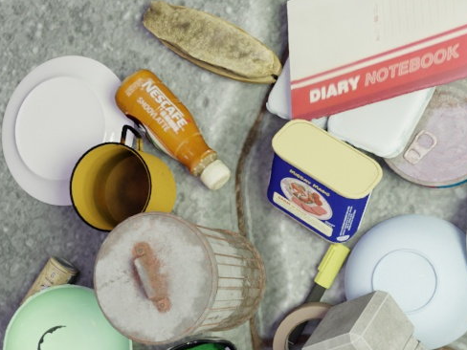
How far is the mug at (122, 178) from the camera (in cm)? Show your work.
Edges: (79, 217), (162, 160)
True span ~ 11.7 cm
Apparent span = sqrt((162 - 79)**2 + (217 - 160)**2) = 101 px
Focal length ~ 880 px
Depth = focal length * true span / apparent span = 880 * 11.7 / 101 = 101.9 cm
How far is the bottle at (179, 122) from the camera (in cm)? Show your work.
Edges: (123, 80), (226, 183)
True span ~ 17.0 cm
Apparent span = sqrt((226 - 123)**2 + (183 - 80)**2) = 146 px
Depth = focal length * true span / apparent span = 880 * 17.0 / 146 = 102.5 cm
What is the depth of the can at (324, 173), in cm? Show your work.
Edges: (271, 145), (368, 202)
True span ~ 12.0 cm
Apparent span = sqrt((368 - 271)**2 + (202 - 145)**2) = 113 px
Depth = focal length * true span / apparent span = 880 * 12.0 / 113 = 93.5 cm
